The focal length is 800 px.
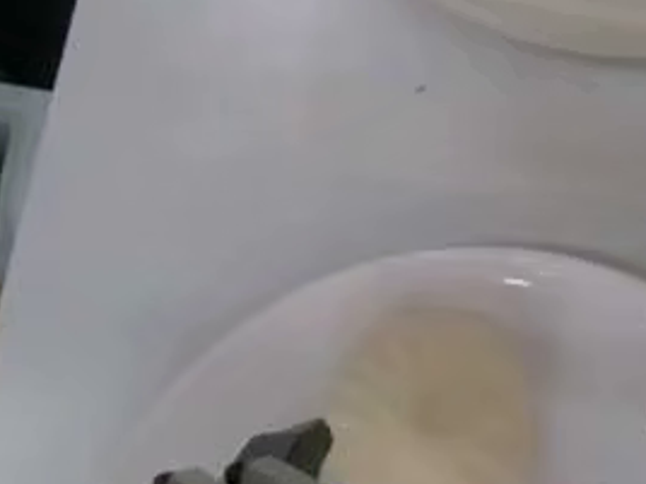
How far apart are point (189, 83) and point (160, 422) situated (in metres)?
0.143

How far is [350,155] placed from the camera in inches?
13.35

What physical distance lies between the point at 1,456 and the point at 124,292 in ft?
0.263

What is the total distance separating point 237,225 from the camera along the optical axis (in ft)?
1.122

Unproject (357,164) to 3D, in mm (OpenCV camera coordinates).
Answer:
(16, -32, 338)

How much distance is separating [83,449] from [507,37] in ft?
0.803

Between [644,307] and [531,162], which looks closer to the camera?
[644,307]

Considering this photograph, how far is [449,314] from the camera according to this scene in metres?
0.307

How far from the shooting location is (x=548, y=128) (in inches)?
12.90

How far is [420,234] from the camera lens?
32.9cm

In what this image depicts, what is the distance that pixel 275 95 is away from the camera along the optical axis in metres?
0.348

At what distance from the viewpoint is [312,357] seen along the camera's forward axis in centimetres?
31.5

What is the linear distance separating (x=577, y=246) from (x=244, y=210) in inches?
5.49

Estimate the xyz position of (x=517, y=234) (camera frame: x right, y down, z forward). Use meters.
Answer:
(0.081, -0.003, 0.323)

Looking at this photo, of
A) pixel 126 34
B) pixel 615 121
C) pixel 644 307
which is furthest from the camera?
pixel 126 34

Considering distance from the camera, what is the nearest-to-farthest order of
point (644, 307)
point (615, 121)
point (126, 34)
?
1. point (644, 307)
2. point (615, 121)
3. point (126, 34)

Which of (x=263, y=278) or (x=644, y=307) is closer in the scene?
(x=644, y=307)

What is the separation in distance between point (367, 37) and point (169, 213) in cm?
11.3

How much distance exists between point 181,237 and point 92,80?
8.0cm

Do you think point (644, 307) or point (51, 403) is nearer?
point (644, 307)

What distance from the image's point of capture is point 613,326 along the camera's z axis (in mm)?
298

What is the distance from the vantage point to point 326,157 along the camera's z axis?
0.341 meters

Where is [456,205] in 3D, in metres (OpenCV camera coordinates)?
(0.056, -0.015, 0.329)
